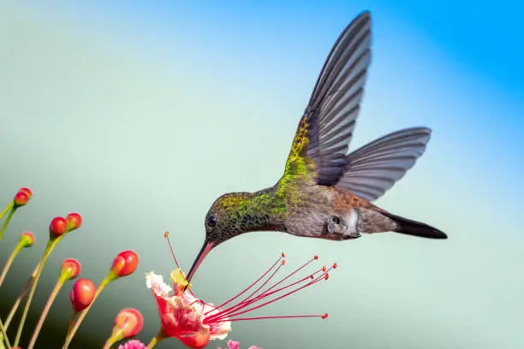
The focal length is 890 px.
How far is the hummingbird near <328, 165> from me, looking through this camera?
28.4 centimetres, roughly.
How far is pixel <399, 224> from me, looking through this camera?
30.3 centimetres, roughly.
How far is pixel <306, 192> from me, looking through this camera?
28.9 centimetres, roughly.
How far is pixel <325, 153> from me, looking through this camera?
28.2 centimetres, roughly.
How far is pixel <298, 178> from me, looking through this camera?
29.0 centimetres, roughly.
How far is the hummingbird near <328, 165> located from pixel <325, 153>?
Around 0.4 centimetres, point to point.
